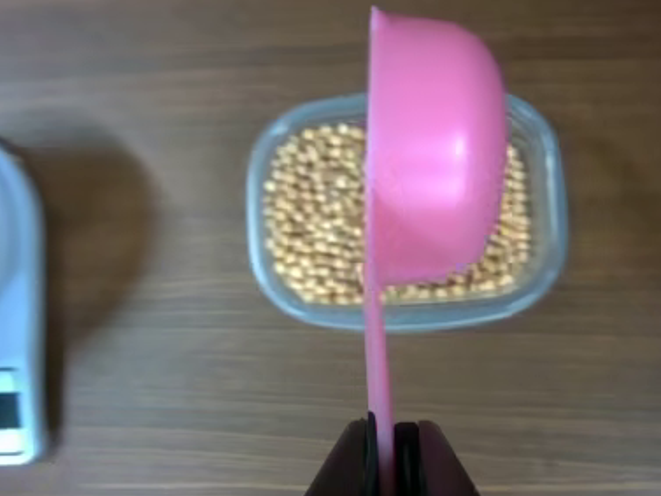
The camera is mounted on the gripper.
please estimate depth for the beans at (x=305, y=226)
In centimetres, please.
29.6 centimetres.
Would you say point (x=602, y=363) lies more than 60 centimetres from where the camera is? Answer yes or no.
No.
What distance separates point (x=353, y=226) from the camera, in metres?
0.300 metres.
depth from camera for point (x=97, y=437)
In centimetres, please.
38.3 centimetres.
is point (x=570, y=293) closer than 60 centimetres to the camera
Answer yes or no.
Yes.
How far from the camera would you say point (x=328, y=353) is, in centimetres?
35.7 centimetres.
